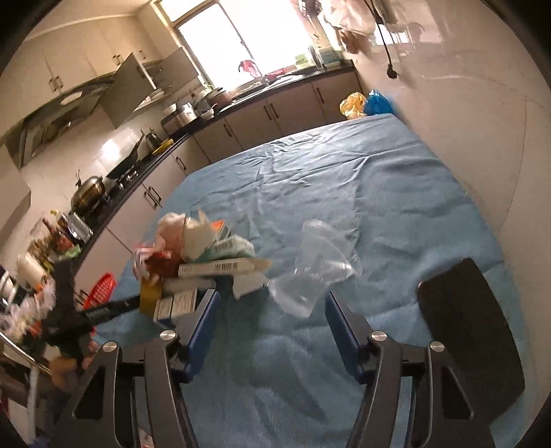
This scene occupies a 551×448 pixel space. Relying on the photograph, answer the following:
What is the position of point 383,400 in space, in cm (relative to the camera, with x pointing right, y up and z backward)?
(3.3, -4.8, -4.2)

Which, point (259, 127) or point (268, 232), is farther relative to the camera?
point (259, 127)

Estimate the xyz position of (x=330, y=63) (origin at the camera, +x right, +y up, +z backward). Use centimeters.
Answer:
(50.4, 150.1, -129.7)

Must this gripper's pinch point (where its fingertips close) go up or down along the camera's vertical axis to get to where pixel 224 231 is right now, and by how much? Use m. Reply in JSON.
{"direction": "up", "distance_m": 0.045}

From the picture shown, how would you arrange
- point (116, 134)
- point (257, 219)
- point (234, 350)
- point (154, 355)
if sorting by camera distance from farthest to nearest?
point (116, 134), point (257, 219), point (234, 350), point (154, 355)

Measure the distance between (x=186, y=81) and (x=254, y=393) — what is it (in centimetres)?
250.0

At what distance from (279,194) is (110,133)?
6.351ft

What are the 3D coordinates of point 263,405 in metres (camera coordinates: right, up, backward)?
(-0.008, -0.155, -0.151)

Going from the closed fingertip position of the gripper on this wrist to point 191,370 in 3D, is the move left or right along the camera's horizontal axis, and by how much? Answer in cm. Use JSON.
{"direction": "left", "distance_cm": 3.3}

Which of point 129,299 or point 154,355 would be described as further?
point 129,299

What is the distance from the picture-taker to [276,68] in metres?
1.497

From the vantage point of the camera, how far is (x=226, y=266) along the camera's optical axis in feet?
0.745

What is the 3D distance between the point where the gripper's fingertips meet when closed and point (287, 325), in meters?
0.095

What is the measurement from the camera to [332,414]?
123 millimetres

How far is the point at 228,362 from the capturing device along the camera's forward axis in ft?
0.651

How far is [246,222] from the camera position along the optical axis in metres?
0.359

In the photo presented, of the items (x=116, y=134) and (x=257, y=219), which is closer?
(x=257, y=219)

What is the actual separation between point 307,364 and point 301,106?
1593 millimetres

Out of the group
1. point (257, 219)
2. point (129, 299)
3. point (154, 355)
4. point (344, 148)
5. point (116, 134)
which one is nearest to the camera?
point (154, 355)

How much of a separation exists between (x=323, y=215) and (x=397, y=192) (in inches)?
4.61

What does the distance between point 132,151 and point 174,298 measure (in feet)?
4.514

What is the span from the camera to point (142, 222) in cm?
110.7

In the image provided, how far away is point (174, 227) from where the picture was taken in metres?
0.307

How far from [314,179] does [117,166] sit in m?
1.463

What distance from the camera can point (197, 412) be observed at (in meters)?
0.162

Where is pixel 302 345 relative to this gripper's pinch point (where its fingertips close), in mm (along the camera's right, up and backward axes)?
(28, -66, -53)

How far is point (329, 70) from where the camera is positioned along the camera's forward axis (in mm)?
1088
